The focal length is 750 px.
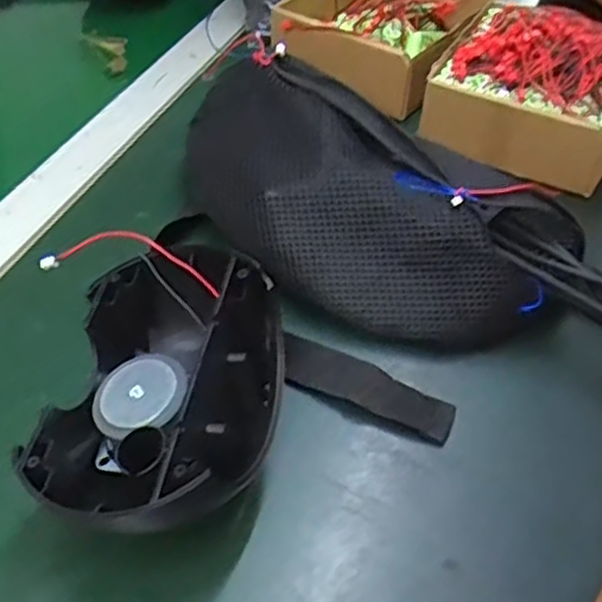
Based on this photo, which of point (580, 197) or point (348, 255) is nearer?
point (348, 255)

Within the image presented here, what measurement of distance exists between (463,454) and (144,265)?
0.19 meters

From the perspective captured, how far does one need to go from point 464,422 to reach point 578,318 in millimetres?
90

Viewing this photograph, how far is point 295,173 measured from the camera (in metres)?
0.43

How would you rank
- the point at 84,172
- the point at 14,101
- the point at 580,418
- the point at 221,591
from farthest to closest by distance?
1. the point at 14,101
2. the point at 84,172
3. the point at 580,418
4. the point at 221,591

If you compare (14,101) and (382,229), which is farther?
(14,101)

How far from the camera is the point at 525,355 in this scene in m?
0.41

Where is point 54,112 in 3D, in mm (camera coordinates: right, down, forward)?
(-337, -258, 1028)

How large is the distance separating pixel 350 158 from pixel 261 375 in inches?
5.77

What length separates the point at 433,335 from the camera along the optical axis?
0.42 metres

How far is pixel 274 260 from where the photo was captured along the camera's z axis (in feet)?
1.42

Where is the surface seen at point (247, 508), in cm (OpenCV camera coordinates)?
(-2.5, 9.6, 34.8)

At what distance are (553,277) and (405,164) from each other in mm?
104

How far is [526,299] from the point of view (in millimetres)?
417

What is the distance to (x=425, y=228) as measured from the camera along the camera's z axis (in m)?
0.42

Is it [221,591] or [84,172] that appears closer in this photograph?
[221,591]

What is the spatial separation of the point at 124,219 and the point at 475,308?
0.23 metres

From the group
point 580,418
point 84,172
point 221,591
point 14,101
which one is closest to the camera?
point 221,591

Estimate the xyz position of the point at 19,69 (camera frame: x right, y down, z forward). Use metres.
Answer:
(-0.372, -0.306, 0.996)

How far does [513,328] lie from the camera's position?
0.42 metres

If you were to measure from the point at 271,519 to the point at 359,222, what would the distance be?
0.562 feet

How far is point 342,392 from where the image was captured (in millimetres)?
395

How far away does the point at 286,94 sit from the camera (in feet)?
1.54
